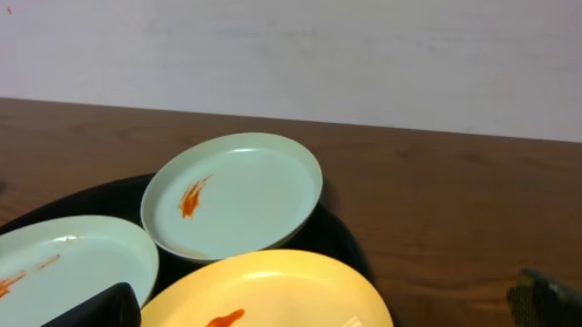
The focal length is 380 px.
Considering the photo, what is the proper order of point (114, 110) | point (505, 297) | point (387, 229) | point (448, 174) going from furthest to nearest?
point (114, 110)
point (448, 174)
point (387, 229)
point (505, 297)

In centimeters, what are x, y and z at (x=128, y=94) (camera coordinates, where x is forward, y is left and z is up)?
(69.8, 28.8, 12.3)

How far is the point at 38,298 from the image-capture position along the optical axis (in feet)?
1.043

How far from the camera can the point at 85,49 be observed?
676mm

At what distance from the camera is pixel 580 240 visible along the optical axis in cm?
34.2

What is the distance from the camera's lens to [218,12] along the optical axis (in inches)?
22.60

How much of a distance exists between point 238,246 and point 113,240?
0.391ft

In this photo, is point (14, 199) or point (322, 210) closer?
point (322, 210)

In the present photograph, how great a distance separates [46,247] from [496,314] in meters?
0.393

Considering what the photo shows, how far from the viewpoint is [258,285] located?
300 millimetres

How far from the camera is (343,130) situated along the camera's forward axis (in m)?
0.584

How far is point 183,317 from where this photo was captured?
10.97 inches

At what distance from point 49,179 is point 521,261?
1.787ft

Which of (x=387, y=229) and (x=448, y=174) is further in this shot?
(x=448, y=174)

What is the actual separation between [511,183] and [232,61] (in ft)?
1.421

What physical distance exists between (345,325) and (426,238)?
141 millimetres

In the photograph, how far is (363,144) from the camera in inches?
21.27

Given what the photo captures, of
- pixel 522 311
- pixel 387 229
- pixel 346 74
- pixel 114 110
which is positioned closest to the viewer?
pixel 522 311

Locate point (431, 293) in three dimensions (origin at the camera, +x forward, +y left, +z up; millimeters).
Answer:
(301, -115, -106)

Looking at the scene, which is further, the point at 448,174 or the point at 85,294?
the point at 448,174

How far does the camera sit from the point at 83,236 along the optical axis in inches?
14.51

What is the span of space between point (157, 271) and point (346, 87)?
38.3cm

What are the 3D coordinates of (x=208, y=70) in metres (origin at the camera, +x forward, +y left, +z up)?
(0.629, 0.133, 0.150)
